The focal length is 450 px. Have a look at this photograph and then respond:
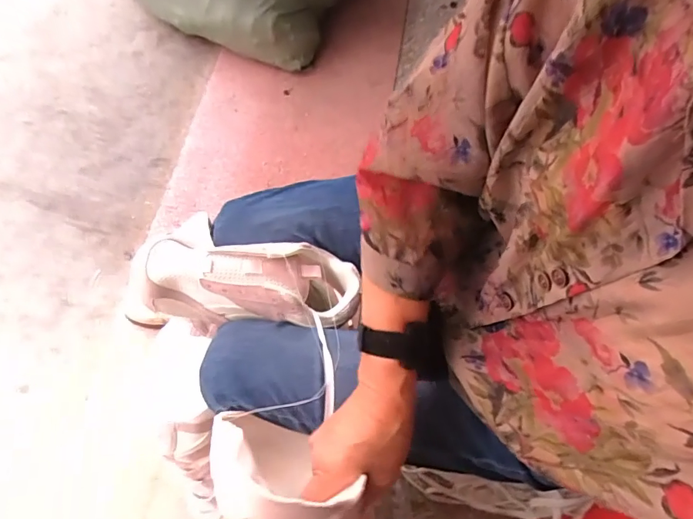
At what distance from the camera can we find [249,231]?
0.533 metres

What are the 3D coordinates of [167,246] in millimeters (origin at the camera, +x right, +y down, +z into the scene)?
(-194, -14, 485)

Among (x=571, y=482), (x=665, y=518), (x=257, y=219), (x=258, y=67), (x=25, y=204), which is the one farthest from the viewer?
(x=258, y=67)

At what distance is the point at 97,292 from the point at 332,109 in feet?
2.482

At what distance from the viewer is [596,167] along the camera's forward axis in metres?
0.220

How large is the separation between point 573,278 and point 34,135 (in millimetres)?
1391

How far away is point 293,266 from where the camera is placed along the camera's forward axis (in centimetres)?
48.9

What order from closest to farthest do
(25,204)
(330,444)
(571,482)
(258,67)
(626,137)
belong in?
(626,137), (571,482), (330,444), (25,204), (258,67)

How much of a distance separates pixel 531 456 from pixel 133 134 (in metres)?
1.244

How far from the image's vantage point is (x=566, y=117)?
240mm

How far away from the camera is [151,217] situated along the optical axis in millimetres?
1080

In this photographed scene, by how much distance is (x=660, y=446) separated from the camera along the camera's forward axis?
22.5 cm

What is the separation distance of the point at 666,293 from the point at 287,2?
1.227 meters

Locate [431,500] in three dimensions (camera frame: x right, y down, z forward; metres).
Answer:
(0.152, 0.432, 0.807)

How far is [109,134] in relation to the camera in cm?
122.2

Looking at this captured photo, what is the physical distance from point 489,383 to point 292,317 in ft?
0.706

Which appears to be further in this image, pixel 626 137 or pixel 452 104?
pixel 452 104

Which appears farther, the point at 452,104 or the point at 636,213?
the point at 452,104

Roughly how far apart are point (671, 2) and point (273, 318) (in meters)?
0.404

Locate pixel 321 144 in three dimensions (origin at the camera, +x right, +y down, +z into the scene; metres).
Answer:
(-0.067, -0.300, 1.169)

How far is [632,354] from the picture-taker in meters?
0.229

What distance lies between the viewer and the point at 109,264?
3.382 ft

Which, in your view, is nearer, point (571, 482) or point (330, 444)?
point (571, 482)
